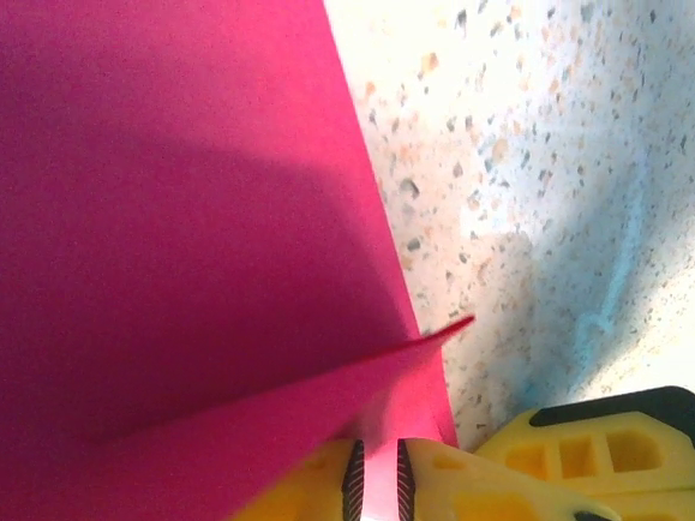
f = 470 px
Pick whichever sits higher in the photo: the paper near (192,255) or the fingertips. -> the paper near (192,255)
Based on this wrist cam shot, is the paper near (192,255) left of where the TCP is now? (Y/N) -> Y
